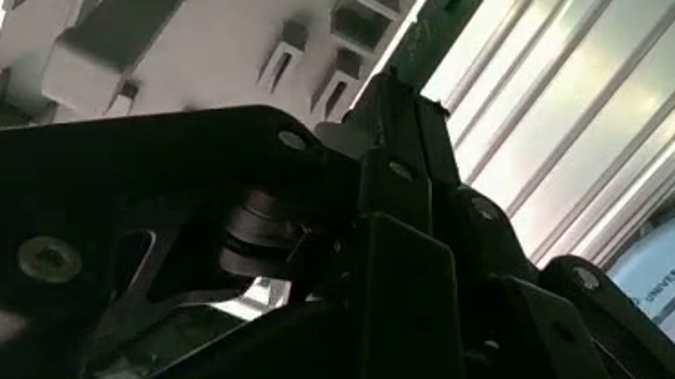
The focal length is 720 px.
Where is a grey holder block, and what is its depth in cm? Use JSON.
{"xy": [91, 62], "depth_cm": 28.7}
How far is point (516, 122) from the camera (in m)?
0.461
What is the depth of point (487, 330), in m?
0.104
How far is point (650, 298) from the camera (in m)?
0.489
